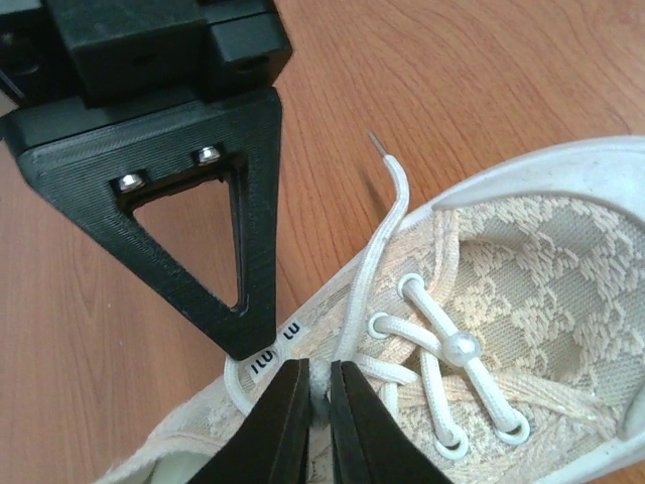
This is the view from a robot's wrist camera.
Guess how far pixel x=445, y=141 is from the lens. About 18.3 centimeters.
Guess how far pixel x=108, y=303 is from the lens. About 30.1 centimeters.
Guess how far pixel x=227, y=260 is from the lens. About 24.2 centimeters.
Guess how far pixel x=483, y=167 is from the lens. About 17.0 centimeters.
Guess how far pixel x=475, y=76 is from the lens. About 18.3 centimeters.
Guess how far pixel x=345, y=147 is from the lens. About 21.4 centimeters.
